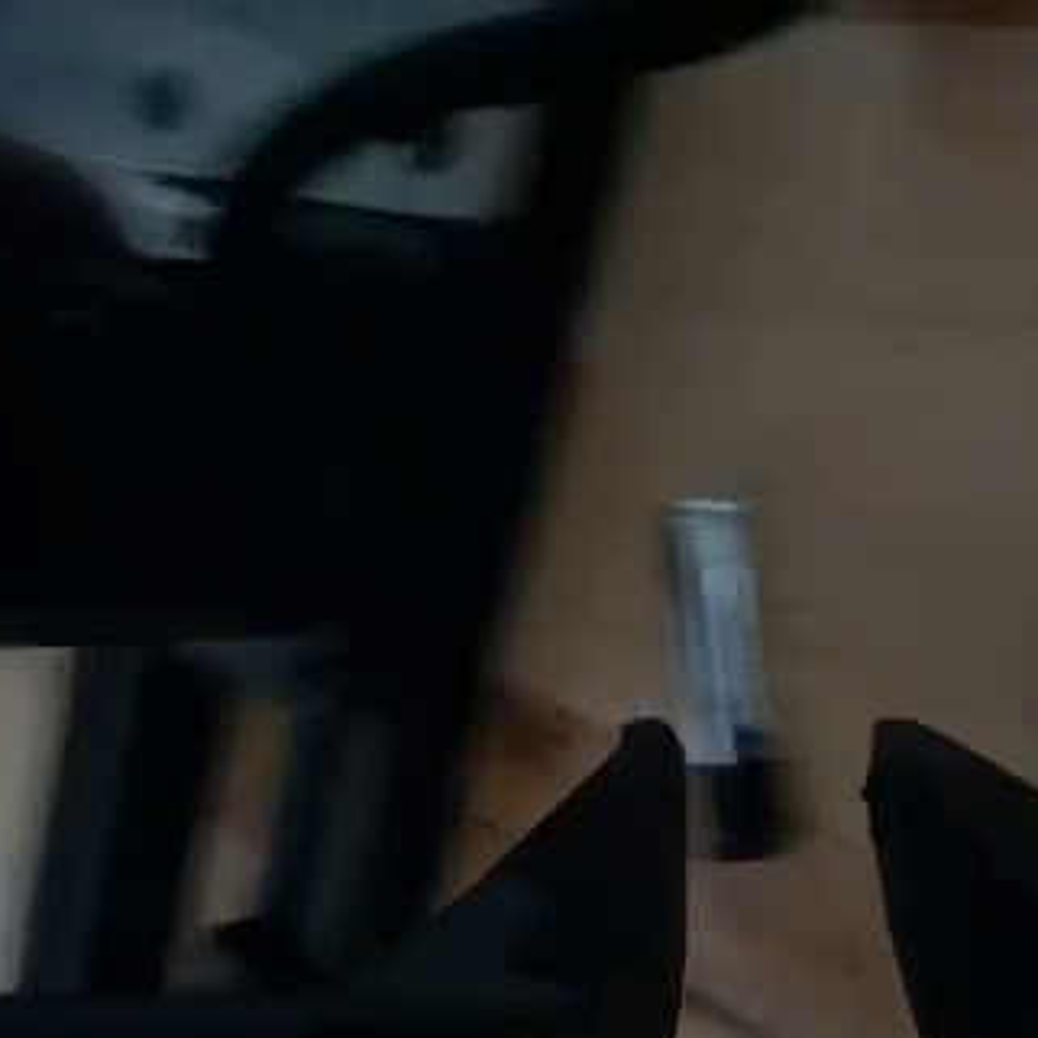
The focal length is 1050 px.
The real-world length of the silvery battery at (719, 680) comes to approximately four centimetres.
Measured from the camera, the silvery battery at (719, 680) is thirteen centimetres away.
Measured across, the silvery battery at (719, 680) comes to one centimetre.
